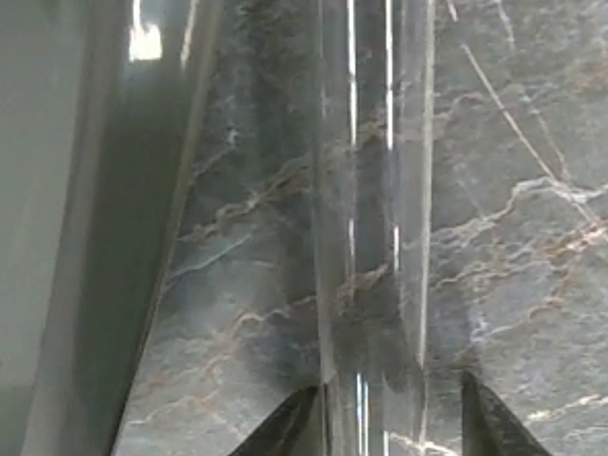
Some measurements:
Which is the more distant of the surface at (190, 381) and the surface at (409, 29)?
The surface at (190, 381).
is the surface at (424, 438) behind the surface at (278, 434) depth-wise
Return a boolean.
True
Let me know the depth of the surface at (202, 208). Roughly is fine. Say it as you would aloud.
Fourteen centimetres.
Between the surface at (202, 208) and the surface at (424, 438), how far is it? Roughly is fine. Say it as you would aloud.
Six centimetres.
